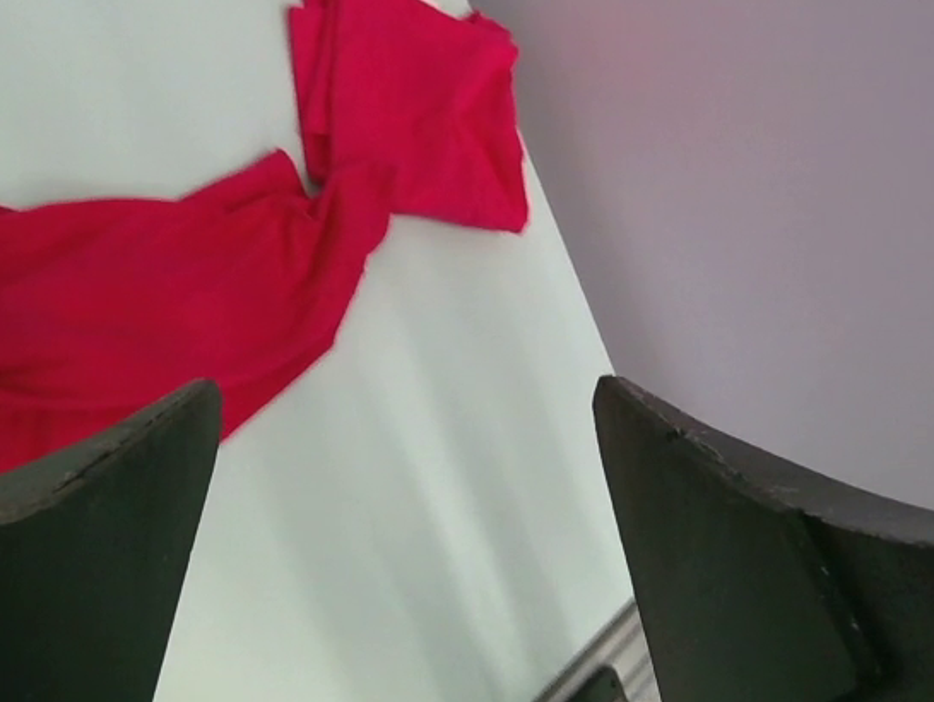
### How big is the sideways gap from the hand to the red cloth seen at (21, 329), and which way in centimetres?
22.4 cm left

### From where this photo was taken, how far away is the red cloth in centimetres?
38.3 cm

